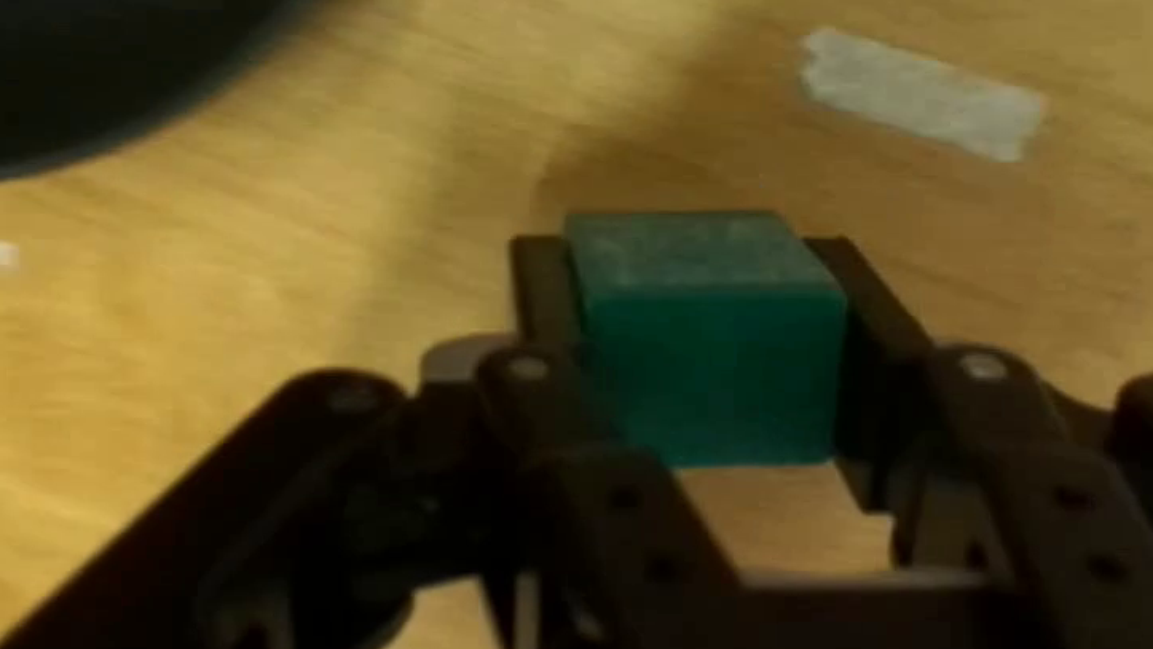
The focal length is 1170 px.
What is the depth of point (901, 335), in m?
0.137
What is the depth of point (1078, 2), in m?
0.194
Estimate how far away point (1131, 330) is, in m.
0.210
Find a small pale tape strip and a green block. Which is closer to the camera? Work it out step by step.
Small pale tape strip: at (924, 96), depth ≈ 20.2 cm
Green block: at (718, 370), depth ≈ 14.7 cm
Comparison: 14.7 < 20.2
Answer: green block
